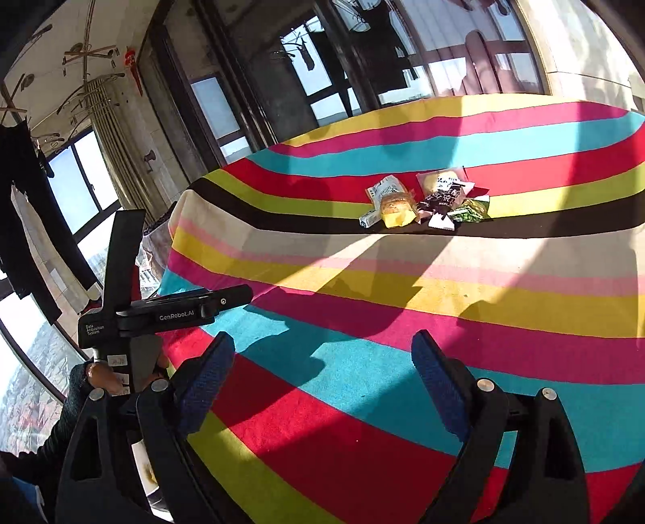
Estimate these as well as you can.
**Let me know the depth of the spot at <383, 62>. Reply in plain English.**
From the lens, the spot at <383, 62> is about 22 inches away.

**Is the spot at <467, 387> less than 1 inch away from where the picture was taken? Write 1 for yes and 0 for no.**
0

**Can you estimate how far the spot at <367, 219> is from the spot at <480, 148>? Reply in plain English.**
As the crow flies, the spot at <480, 148> to the spot at <367, 219> is 9 inches.

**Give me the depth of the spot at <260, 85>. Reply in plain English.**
The picture puts the spot at <260, 85> at a depth of 35 inches.

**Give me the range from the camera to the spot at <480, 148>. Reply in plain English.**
Along the camera's viewing axis, the spot at <480, 148> is 12 inches out.

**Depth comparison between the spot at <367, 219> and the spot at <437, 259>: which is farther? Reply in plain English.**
Looking at the spot at <367, 219> and the spot at <437, 259>, the one further back is the spot at <367, 219>.

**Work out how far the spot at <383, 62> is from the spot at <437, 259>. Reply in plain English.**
The distance of the spot at <383, 62> from the spot at <437, 259> is about 27 inches.

